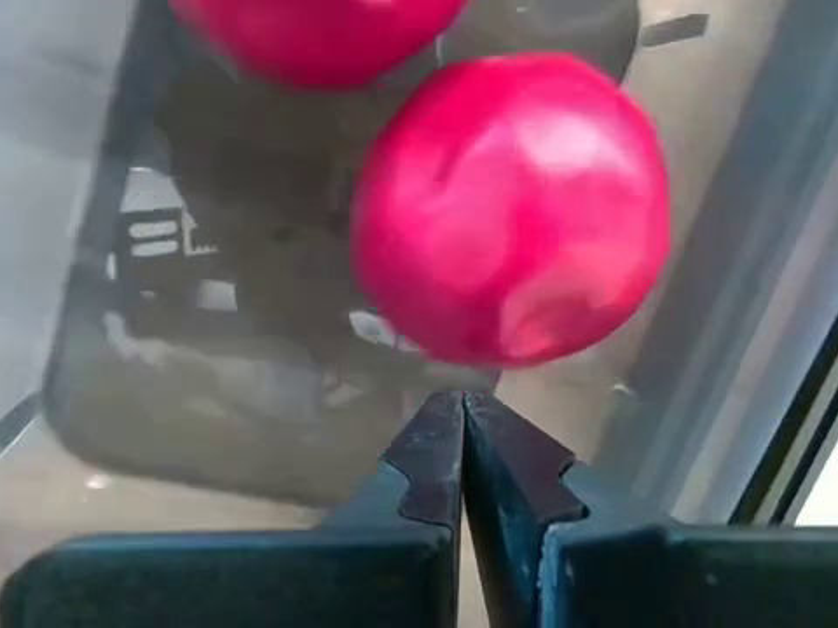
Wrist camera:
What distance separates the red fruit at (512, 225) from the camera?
roughly 10.2 centimetres
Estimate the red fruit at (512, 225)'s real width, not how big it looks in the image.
roughly 6.2 centimetres
